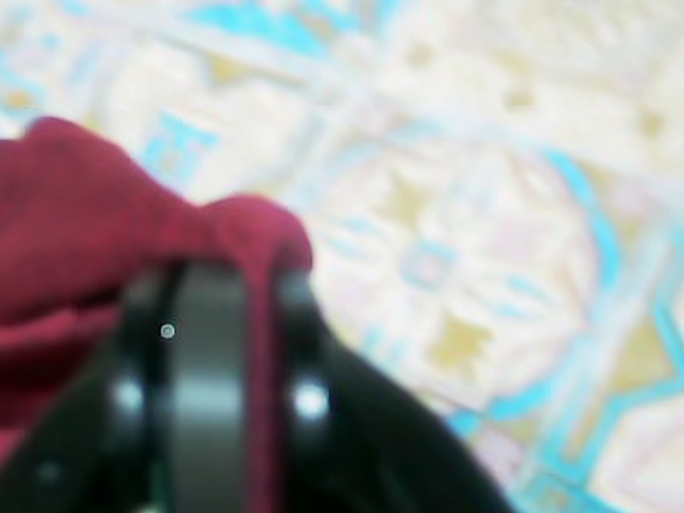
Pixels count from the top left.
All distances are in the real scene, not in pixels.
The point at <438, 485> and the point at <467, 7> are 21.2 centimetres apart.
Of the point at <461, 17> and the point at <438, 485>, the one farther from the camera is the point at <461, 17>.
The camera sees the point at <347, 45> at a depth of 27.3 centimetres.
From where the picture was taken, the point at <563, 48> is about 25.5 centimetres away.
From the lens, the point at <604, 84> is about 24.6 centimetres away.
From the lens, the point at <467, 7> is about 27.0 centimetres away.
The distance from the camera to the point at <541, 117> is 24.5 centimetres.
